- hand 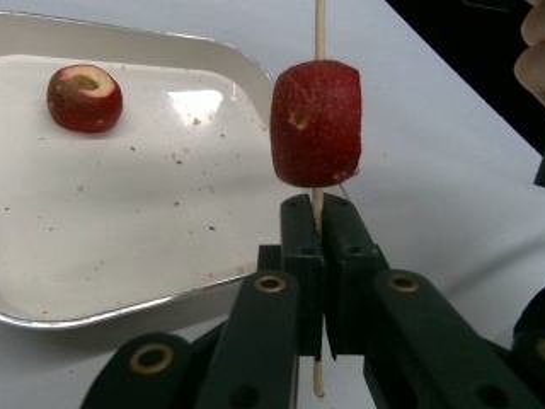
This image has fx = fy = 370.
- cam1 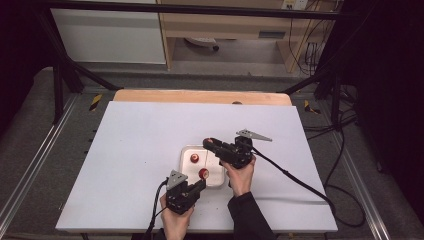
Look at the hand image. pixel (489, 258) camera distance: 233 mm
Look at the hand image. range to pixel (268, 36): 298 mm
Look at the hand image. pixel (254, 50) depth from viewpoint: 275 mm
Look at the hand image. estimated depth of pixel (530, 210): 298 mm
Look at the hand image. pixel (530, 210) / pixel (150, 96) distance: 301 mm
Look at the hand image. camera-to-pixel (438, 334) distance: 55 mm
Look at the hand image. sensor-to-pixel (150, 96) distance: 192 mm
